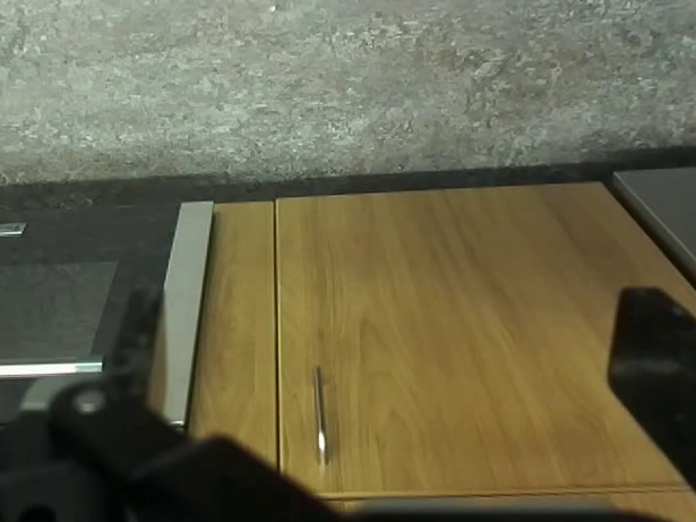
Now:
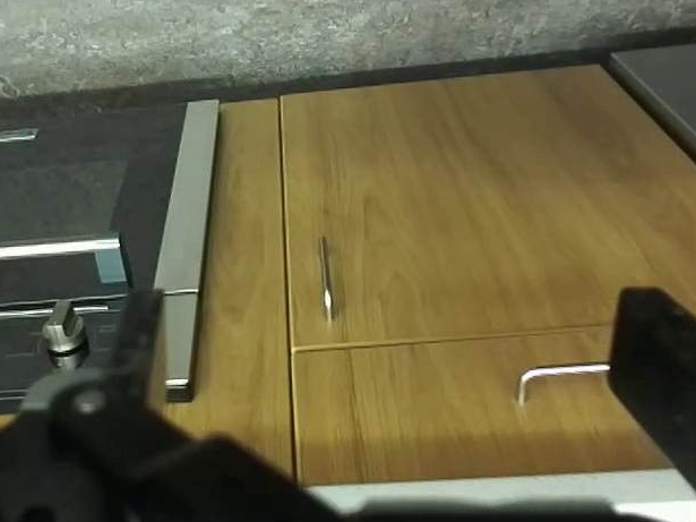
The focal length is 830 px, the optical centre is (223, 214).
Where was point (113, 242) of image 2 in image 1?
[96, 366]
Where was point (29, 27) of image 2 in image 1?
[23, 116]
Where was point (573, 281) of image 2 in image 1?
[581, 431]
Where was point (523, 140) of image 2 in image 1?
[525, 263]
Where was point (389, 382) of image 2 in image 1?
out of view
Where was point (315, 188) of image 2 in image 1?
[310, 306]
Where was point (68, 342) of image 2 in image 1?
hidden
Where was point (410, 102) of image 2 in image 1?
[408, 213]
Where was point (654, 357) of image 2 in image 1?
on the gripper
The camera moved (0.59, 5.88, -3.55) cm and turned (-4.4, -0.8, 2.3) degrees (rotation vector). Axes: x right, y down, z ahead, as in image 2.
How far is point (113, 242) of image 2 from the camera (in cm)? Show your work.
In image 1: (96, 366)
Lens distortion: small
Corrected for the turn = (96, 366) rotated by (4.4, 0.8, -2.3) degrees = (114, 305)
Shift in y = 305 - 242 = 63 px
Pixels from centre = 305 - 214 = 91 px
Depth = (focal length * move down - pixels from centre * move ahead) / shift = (830 * 5.88 - 91 * (-3.55)) / 63 = (4880.4 - (-323.05)) / 63 = 5203.45 / 63 = 82.6 cm
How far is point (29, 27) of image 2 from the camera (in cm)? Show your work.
In image 1: (23, 116)
Lens distortion: small
Corrected for the turn = (23, 116) rotated by (4.4, 0.8, -2.3) degrees = (28, 59)
Shift in y = 59 - 27 = 32 px
Pixels from centre = 59 - 214 = -155 px
Depth = (focal length * move down - pixels from centre * move ahead) / shift = (830 * 5.88 - (-155) * (-3.55)) / 32 = (4880.4 - 550.25) / 32 = 4330.15 / 32 = 135.3 cm
